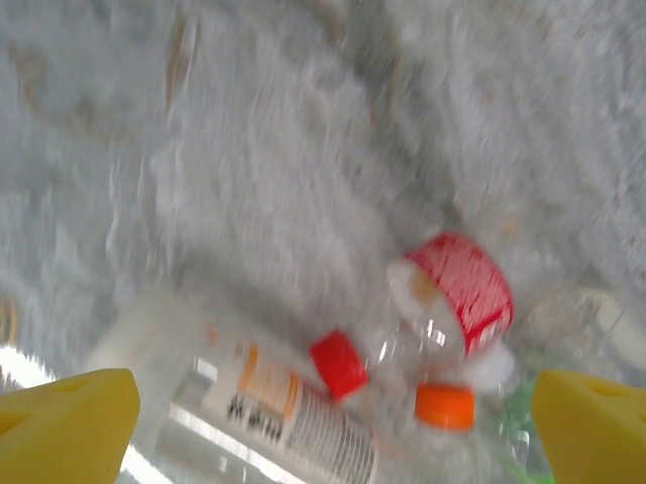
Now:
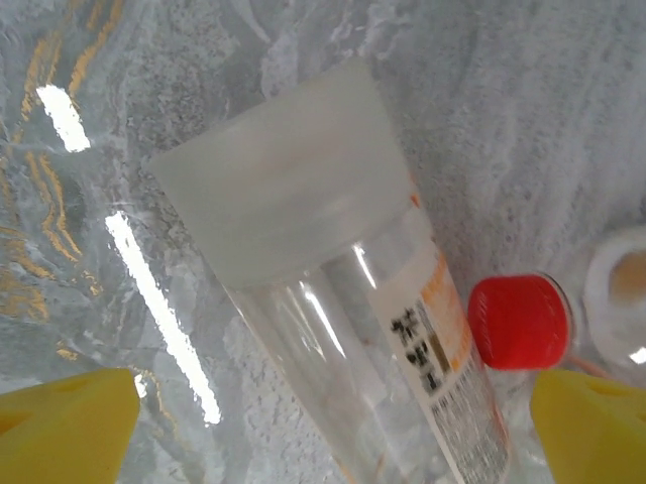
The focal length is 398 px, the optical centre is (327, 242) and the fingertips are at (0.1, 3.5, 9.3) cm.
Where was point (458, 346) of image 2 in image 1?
[286, 398]
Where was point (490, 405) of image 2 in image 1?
[340, 421]
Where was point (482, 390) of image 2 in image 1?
[327, 414]
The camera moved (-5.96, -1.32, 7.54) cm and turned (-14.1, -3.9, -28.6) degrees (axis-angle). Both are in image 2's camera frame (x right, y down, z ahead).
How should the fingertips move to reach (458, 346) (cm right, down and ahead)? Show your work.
Match in image 1: (286, 398)
Lens distortion: small
With the camera's turn undone = (286, 398) rotated by (14.1, 3.9, 28.6) degrees = (272, 267)
Disparity in x = 272 - 458 = -186 px
Pixels from centre = 272 - 327 = -55 px
Depth = (focal length * move right - pixels from centre * move ahead) / disparity = (398 * (-5.96) - (-55) * 7.54) / (-186) = (-2372.08 - (-414.7)) / (-186) = -1957.38 / (-186) = 10.5 cm
Right of the camera = (x - centre x) * depth / focal length = (458 - 327) * 10.5 / 398 = 3.5 cm
Down from the camera = (y - centre y) * depth / focal length = (346 - 242) * 10.5 / 398 = 2.7 cm
From the fingertips = (right, down, depth) - fingertips = (3.5, 2.7, 10.5) - (0.1, 3.5, 9.3) = (3.4, -0.8, 1.2) cm
Is that point where the fingertips would close? maybe
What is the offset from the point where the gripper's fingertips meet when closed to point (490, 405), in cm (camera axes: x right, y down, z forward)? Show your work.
Match in image 1: (340, 421)
Lens distortion: small
With the camera's turn undone = (340, 421) rotated by (14.1, 3.9, 28.6) degrees = (306, 309)
Disparity in x = 306 - 490 = -184 px
Pixels from centre = 306 - 327 = -21 px
Depth = (focal length * move right - pixels from centre * move ahead) / disparity = (398 * (-5.96) - (-21) * 7.54) / (-184) = (-2372.08 - (-158.34)) / (-184) = -2213.74 / (-184) = 12.0 cm
Right of the camera = (x - centre x) * depth / focal length = (490 - 327) * 12.0 / 398 = 4.9 cm
Down from the camera = (y - centre y) * depth / focal length = (405 - 242) * 12.0 / 398 = 4.9 cm
From the fingertips = (right, down, depth) - fingertips = (4.9, 4.9, 12.0) - (0.1, 3.5, 9.3) = (4.8, 1.4, 2.7) cm
Is that point where the fingertips would close? no
